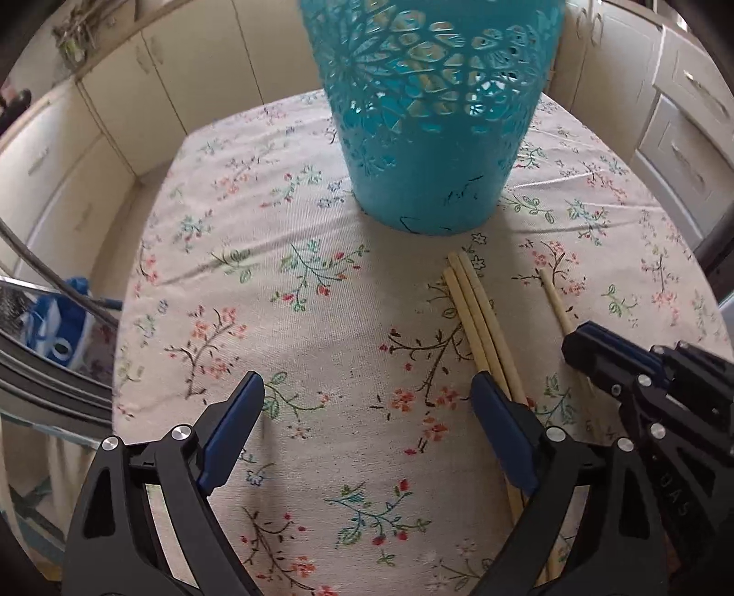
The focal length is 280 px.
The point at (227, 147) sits 23.5 centimeters from the camera.
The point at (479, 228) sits 16.1 centimeters from the camera.
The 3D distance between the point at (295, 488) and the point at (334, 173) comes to 20.1 centimeters.
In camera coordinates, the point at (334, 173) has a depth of 19.6 centimeters.
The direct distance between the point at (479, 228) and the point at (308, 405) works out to 13.9 centimeters.
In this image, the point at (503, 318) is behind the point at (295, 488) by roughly 3.2 centimeters.
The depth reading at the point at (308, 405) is 11.9 centimeters.
